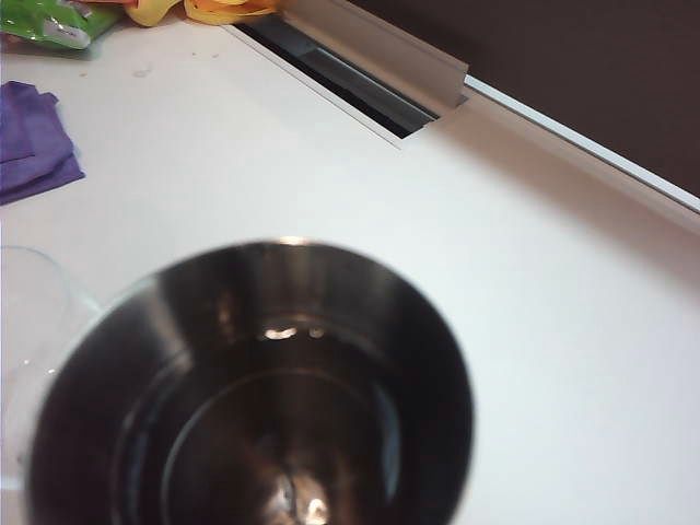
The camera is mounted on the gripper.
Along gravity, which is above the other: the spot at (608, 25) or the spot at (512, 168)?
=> spot at (608, 25)
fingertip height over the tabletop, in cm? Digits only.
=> 24.9
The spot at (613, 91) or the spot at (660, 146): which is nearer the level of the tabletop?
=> spot at (660, 146)
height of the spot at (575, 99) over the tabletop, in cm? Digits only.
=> 6.2
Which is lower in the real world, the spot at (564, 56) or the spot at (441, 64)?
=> spot at (441, 64)
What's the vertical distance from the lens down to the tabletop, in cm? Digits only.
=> 34.7
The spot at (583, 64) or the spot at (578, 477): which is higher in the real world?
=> spot at (583, 64)
